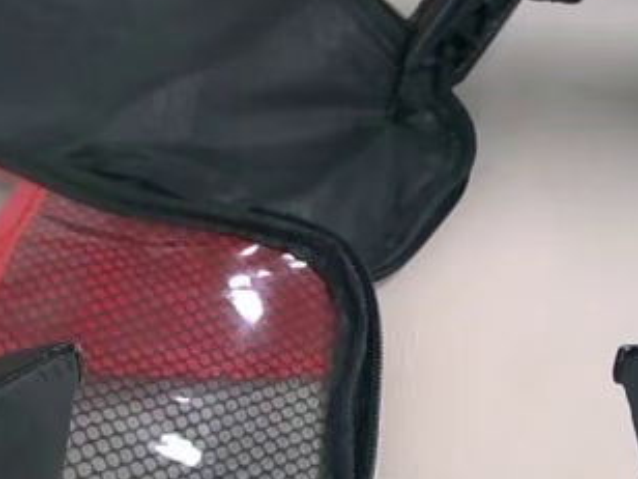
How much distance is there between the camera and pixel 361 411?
0.220 meters

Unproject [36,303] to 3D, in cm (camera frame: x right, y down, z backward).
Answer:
(-7.9, 1.8, -22.5)

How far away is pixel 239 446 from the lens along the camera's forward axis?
0.692ft

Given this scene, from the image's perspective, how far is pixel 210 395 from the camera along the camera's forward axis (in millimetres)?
220

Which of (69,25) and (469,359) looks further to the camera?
(69,25)

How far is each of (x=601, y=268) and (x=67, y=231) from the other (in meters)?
0.176

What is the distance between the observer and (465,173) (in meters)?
0.302

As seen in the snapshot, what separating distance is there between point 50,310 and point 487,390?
0.127m

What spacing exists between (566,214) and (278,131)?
108 mm

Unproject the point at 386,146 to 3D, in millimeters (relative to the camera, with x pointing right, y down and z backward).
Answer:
(25, -34, -307)

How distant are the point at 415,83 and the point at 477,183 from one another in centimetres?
4.6

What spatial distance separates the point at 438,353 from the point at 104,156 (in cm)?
13.3

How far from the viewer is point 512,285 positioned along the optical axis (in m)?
0.272

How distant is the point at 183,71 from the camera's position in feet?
1.082

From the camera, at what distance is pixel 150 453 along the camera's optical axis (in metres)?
0.204

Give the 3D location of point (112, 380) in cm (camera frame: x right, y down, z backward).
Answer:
(-5.5, 3.8, -21.5)

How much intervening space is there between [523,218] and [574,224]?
1.9 centimetres

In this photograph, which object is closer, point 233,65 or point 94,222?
point 94,222

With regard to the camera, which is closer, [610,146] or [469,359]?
[469,359]

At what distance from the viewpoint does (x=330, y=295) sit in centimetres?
24.5

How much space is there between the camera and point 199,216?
254 millimetres
